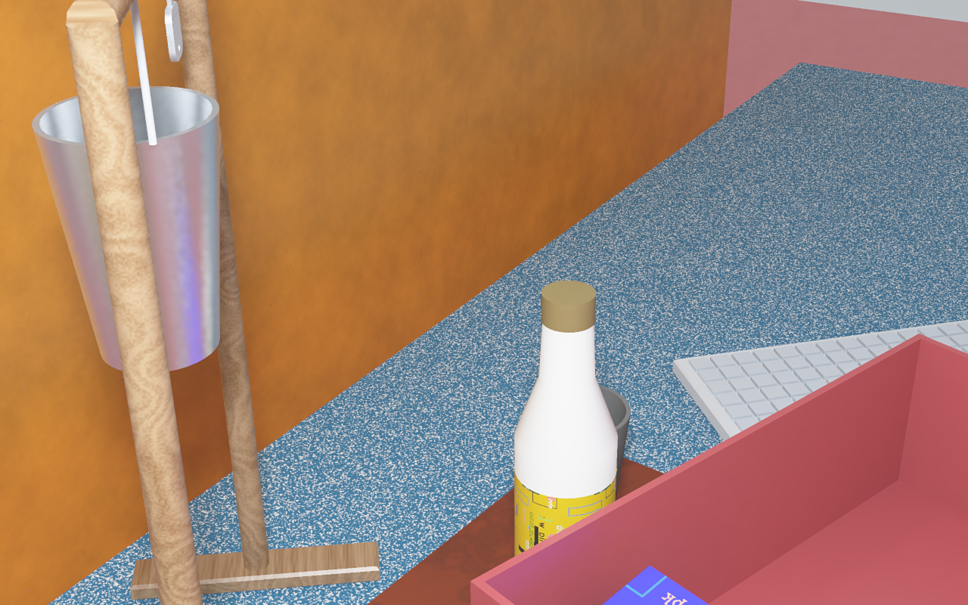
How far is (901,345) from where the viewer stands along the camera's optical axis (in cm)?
88.0

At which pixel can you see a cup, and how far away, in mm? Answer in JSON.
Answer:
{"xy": [169, 210], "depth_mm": 549}

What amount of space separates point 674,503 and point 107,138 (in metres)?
0.439

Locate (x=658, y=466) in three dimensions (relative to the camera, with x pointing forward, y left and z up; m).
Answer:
(0.967, -0.130, -0.122)

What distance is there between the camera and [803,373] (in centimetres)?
105.1

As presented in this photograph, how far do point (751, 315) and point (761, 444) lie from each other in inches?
15.39

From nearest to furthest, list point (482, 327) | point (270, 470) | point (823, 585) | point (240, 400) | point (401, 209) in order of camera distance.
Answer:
point (240, 400) < point (823, 585) < point (270, 470) < point (482, 327) < point (401, 209)

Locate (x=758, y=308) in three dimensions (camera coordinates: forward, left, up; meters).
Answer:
(1.189, -0.251, -0.005)

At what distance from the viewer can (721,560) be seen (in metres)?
0.817

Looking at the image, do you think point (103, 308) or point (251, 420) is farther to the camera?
point (251, 420)

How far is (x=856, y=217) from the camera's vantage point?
1.367 m

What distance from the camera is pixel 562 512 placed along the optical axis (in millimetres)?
744

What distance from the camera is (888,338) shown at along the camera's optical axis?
1.101 metres

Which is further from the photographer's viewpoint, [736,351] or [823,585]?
[736,351]

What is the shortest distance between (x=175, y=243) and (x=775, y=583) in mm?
476

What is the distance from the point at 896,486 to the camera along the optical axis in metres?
0.935

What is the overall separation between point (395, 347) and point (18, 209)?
1.689 feet

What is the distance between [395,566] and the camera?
86.7 cm
